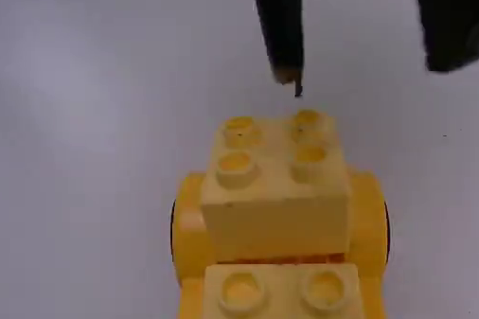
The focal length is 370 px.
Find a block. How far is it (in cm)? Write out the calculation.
Location: (276, 188)
Endpoints: (201, 191), (348, 180)
Apparent size = √((348 - 201)² + (191 - 180)²) = 147 px
Real size ≈ 3.1 cm
Depth = focal length × real size / apparent size = 370 × 3.1 / 147 = 7.8 cm
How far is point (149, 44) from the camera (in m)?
0.207
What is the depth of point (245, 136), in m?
0.090
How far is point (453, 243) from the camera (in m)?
0.126
